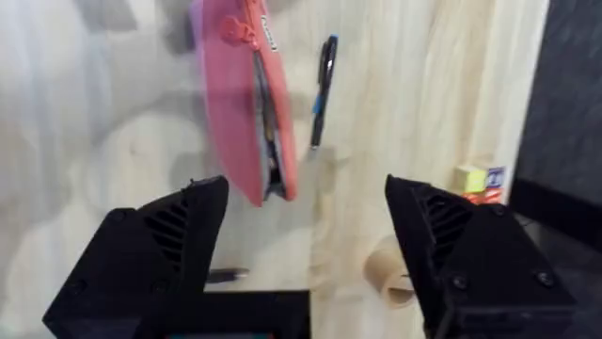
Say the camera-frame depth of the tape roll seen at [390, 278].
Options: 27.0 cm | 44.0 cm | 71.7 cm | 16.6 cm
44.0 cm
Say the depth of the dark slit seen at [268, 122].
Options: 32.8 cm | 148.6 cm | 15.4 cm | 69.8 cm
32.8 cm
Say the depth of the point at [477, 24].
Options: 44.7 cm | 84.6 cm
44.7 cm
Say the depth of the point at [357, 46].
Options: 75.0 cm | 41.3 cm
41.3 cm
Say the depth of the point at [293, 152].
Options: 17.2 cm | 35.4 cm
35.4 cm
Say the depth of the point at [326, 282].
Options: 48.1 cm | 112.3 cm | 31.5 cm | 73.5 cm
48.1 cm
